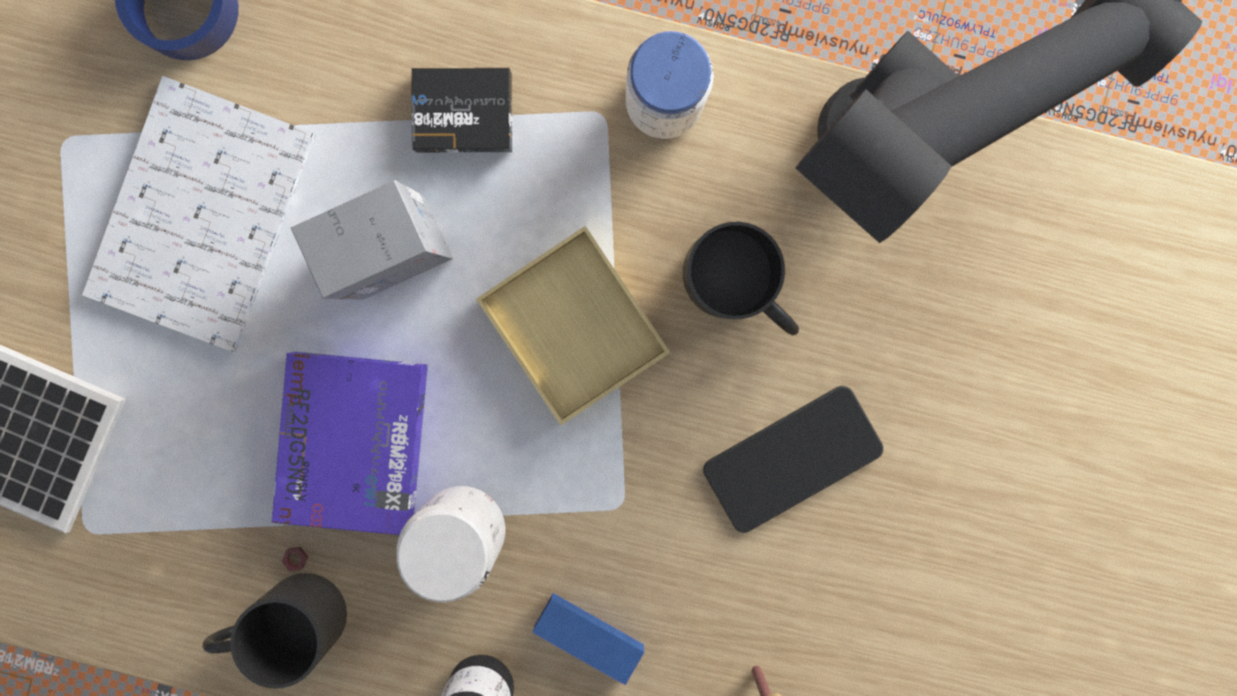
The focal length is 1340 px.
(1) please estimate depth for the phone at (793, 458)
Roughly is fine. Reply in plain English.
Solution: 47 inches or so.
(2) From the camera, how far is the mug at (737, 274)? Roughly is fine. Reply in plain English.
Solution: It's about 47 inches away.
(3) Distance of the jar at (451, 544) relative to the mug at (737, 274)? Roughly is fine. Reply in plain English.
Solution: Around 14 inches, point to point.
(4) Less than 20 inches between the lens and the spot at pixel (448, 497)? Answer yes or no.
Solution: no
(5) Find the distance between the spot at pixel (324, 18) and the spot at pixel (667, 484). Roughly is fine. Reply in plain English.
Solution: Approximately 20 inches.
(6) Could you work out the distance between the spot at pixel (260, 141) and the book at (199, 214)? Roughly is fine. Reply in plain English.
Solution: Around 3 inches, point to point.
(7) Let me know the depth of the jar at (451, 544). Roughly is fine. Reply in plain English.
Solution: About 42 inches from the camera.
(8) How far into the scene is the book at (199, 214), counting from the camera? Roughly is fine. Reply in plain English.
Solution: The camera is 47 inches from the book at (199, 214).
